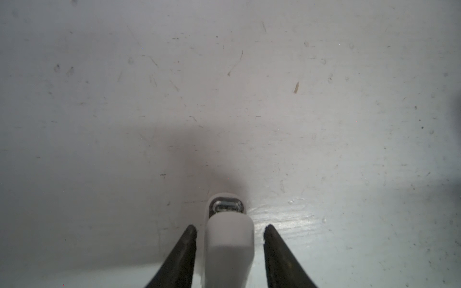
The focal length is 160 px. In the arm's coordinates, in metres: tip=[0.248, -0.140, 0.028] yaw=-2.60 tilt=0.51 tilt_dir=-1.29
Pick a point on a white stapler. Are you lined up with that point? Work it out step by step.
White stapler: at (228, 244)
Spot straight below the gripper: (228, 234)
Gap right in the image ~ -0.002 m
Gap up in the image ~ 0.006 m (measured parallel to the ground, though from here the point appears below the landing spot)
Image right, in the arm's axes = (cos(yaw), sin(yaw)) = (cos(-2.60), sin(-2.60)) = (-0.857, -0.516)
Image up, in the arm's axes = (-sin(yaw), cos(yaw)) = (0.516, -0.857)
Move = gap right * image right + gap up * image up = -0.002 * (-0.857, -0.516) + 0.006 * (0.516, -0.857) = (0.005, -0.004) m
New position = tip + move = (0.248, -0.140) + (0.005, -0.004) = (0.253, -0.144) m
Distance to move = sqrt(0.005**2 + (-0.004)**2) = 0.006 m
Lined up (within 0.02 m)? 0.006 < 0.02, so yes
